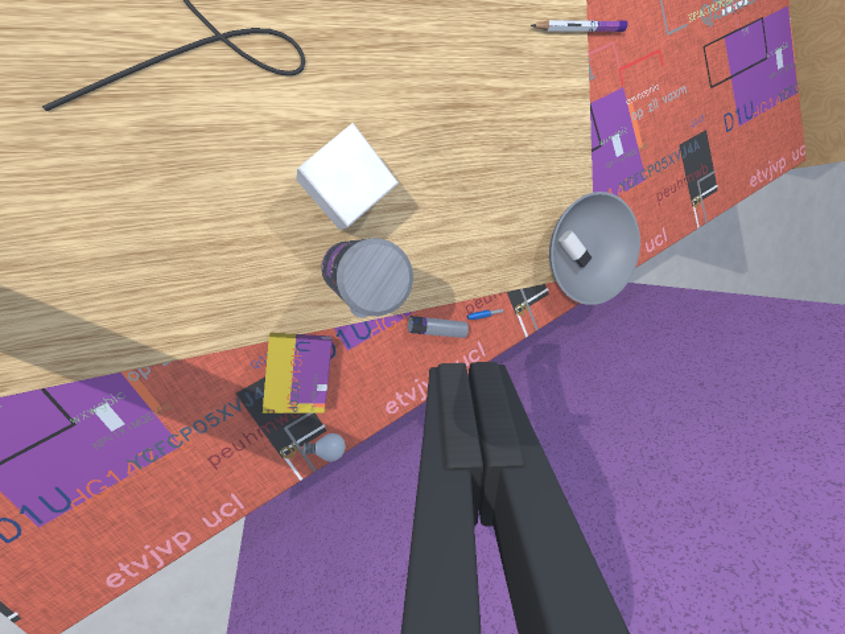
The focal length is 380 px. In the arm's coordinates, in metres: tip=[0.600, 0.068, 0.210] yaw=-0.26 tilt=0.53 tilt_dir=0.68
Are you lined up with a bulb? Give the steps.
Bulb: pixel (326, 447)
Going straight down, the gripper lands at: (360, 306)
Gap right in the image ≈ -0.025 m
Gap up in the image ≈ -0.157 m
Image right, in the arm's axes = (cos(yaw), sin(yaw)) = (cos(-0.26), sin(-0.26)) = (0.966, -0.257)
Image up, in the arm's axes = (-sin(yaw), cos(yaw)) = (0.257, 0.966)
Move = gap right × image right + gap up × image up = -0.025 × (0.966, -0.257) + (-0.157) × (0.257, 0.966) = (-0.064, -0.145) m
Goal = tip + move = (0.600, 0.068) + (-0.064, -0.145) = (0.536, -0.077) m
Distance to move = √((-0.064)² + (-0.145)²) = 0.158 m
Lined up (within 0.02 m)? 0.158 ≥ 0.02, so no
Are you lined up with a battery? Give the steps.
Battery: pixel (437, 326)
Going straight down, the gripper lands at: (360, 306)
Gap right in the image ≈ 0.101 m
Gap up in the image ≈ -0.048 m
Image right, in the arm's axes = (cos(yaw), sin(yaw)) = (cos(-0.26), sin(-0.26)) = (0.966, -0.257)
Image up, in the arm's axes = (-sin(yaw), cos(yaw)) = (0.257, 0.966)
Move = gap right × image right + gap up × image up = 0.101 × (0.966, -0.257) + (-0.048) × (0.257, 0.966) = (0.085, -0.072) m
Goal = tip + move = (0.600, 0.068) + (0.085, -0.072) = (0.685, -0.004) m
Distance to move = √(0.085² + (-0.072)²) = 0.111 m
Lined up (within 0.02 m)? 0.111 ≥ 0.02, so no
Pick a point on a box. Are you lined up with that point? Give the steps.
Box: pixel (296, 373)
Going straight down, the gripper lands at: (360, 306)
Gap right in the image ≈ -0.046 m
Gap up in the image ≈ -0.076 m
Image right, in the arm's axes = (cos(yaw), sin(yaw)) = (cos(-0.26), sin(-0.26)) = (0.966, -0.257)
Image up, in the arm's axes = (-sin(yaw), cos(yaw)) = (0.257, 0.966)
Move = gap right × image right + gap up × image up = -0.046 × (0.966, -0.257) + (-0.076) × (0.257, 0.966) = (-0.064, -0.062) m
Goal = tip + move = (0.600, 0.068) + (-0.064, -0.062) = (0.536, 0.006) m
Distance to move = √((-0.064)² + (-0.062)²) = 0.089 m
Lined up (within 0.02 m)? 0.089 ≥ 0.02, so no
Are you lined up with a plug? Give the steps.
Plug: pixel (482, 315)
Going straight down, the gripper lands at: (360, 306)
Gap right in the image ≈ 0.159 m
Gap up in the image ≈ -0.042 m
Image right, in the arm's axes = (cos(yaw), sin(yaw)) = (cos(-0.26), sin(-0.26)) = (0.966, -0.257)
Image up, in the arm's axes = (-sin(yaw), cos(yaw)) = (0.257, 0.966)
Move = gap right × image right + gap up × image up = 0.159 × (0.966, -0.257) + (-0.042) × (0.257, 0.966) = (0.143, -0.081) m
Goal = tip + move = (0.600, 0.068) + (0.143, -0.081) = (0.743, -0.013) m
Distance to move = √(0.143² + (-0.081)²) = 0.164 m
Lined up (within 0.02 m)? 0.164 ≥ 0.02, so no
